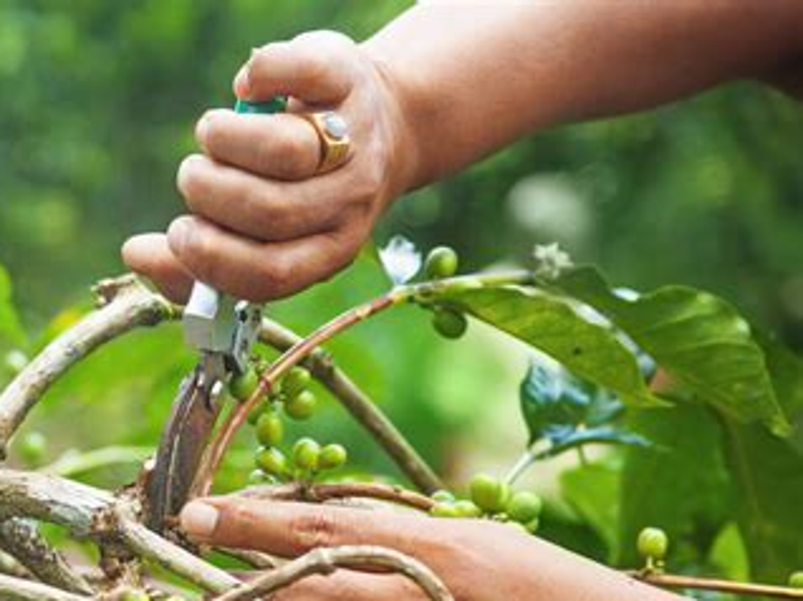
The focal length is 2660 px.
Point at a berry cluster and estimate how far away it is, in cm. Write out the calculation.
Location: (273, 430)
Edge pixels: (253, 369), (304, 481)
Size in the image = √((304 - 253)² + (481 - 369)²) = 123 px
True size ≈ 5.0 cm
Depth = focal length · true size / size in the image = 2660 · 5.0 / 123 = 108.1 cm
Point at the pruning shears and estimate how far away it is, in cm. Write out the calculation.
Location: (205, 382)
Edge pixels: (160, 529), (281, 99)
Size in the image = √((281 - 160)² + (529 - 99)²) = 447 px
True size ≈ 17.6 cm
Depth = focal length · true size / size in the image = 2660 · 17.6 / 447 = 104.7 cm
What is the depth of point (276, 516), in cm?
101.5
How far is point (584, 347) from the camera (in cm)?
115.9
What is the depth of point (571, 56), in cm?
133.7
